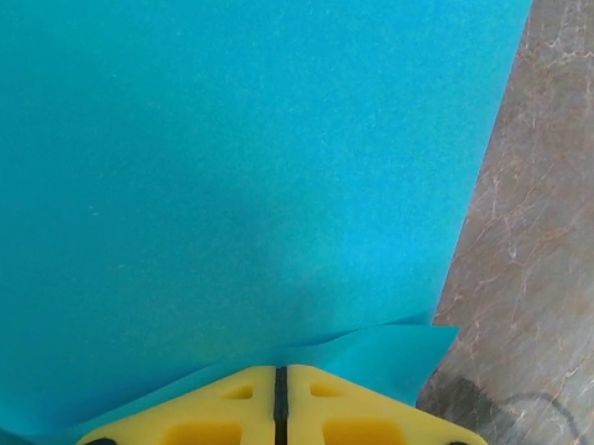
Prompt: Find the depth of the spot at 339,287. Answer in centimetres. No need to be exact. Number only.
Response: 10

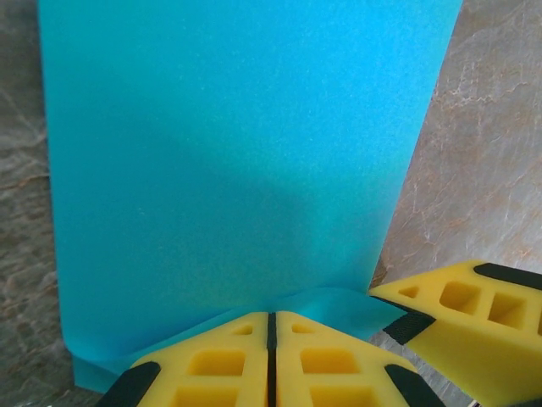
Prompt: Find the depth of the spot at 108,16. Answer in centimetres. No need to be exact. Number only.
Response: 5

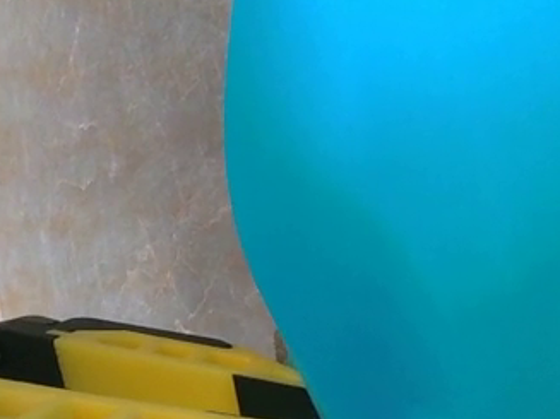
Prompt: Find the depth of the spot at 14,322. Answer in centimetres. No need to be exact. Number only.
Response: 15

